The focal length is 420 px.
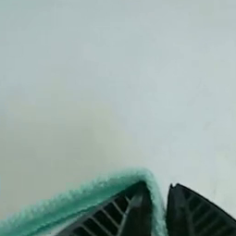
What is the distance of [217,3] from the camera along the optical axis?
0.35 m

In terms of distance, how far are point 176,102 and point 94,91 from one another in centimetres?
7.2

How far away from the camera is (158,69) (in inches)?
13.66

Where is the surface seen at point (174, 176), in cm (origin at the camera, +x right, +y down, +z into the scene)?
(4.2, 4.4, 31.0)

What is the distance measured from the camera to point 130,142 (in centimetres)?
33.2

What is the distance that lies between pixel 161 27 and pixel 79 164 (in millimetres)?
135

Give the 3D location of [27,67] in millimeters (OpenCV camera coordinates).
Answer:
(-81, -45, 395)

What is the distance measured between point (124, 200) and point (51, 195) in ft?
0.71

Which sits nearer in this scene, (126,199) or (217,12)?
(126,199)

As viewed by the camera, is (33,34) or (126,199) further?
(33,34)

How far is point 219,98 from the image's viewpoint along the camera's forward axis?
1.049 ft

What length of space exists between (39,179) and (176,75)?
140 mm

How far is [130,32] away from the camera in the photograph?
369 millimetres

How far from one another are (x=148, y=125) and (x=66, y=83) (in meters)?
0.09

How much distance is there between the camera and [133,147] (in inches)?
12.99

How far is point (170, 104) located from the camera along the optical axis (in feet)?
1.09

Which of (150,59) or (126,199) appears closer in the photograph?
(126,199)

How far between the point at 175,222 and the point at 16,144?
26.7cm

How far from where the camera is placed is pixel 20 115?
1.242 feet

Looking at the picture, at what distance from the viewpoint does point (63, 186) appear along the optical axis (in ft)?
1.11

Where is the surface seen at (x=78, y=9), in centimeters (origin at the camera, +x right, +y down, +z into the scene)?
(-3.6, -10.0, 39.9)
